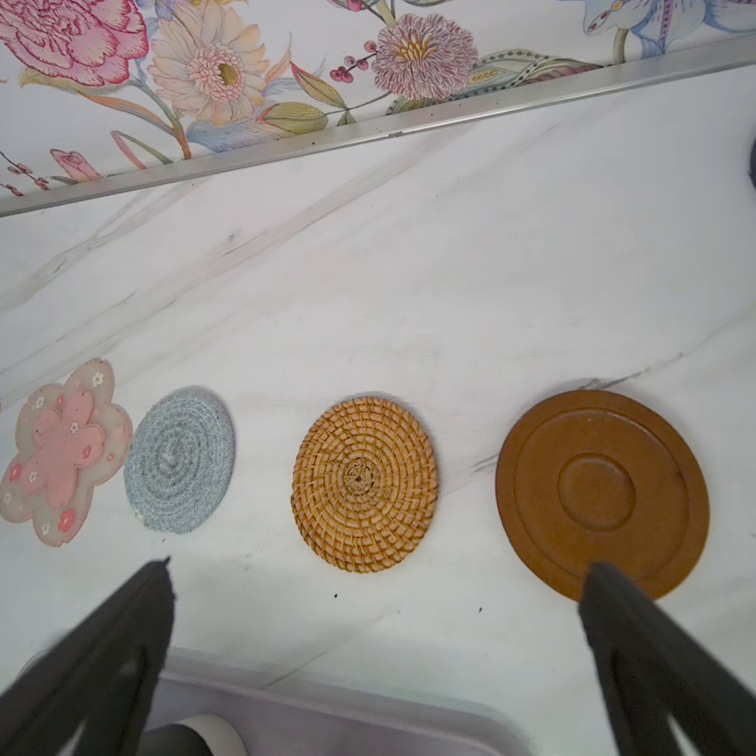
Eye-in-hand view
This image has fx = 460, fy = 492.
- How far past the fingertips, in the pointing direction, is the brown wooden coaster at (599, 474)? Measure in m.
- 0.141 m.
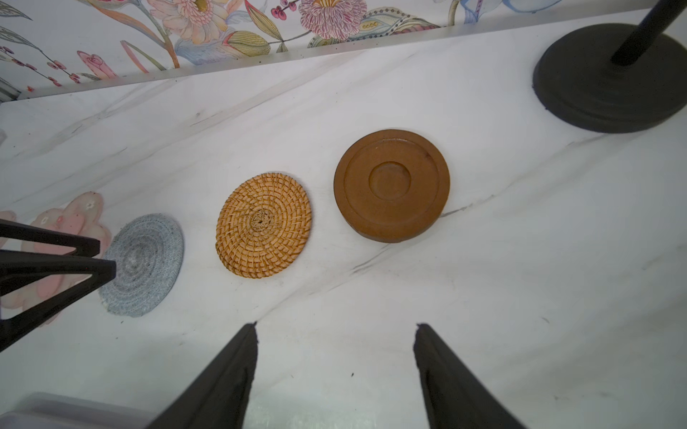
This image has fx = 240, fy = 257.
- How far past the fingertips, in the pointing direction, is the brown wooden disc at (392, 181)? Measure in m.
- 0.160 m.
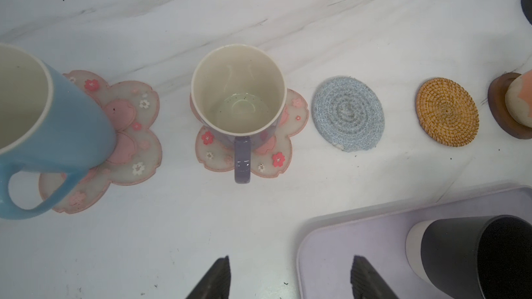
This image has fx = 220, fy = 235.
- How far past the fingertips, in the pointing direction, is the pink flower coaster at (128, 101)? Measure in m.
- 0.200 m.
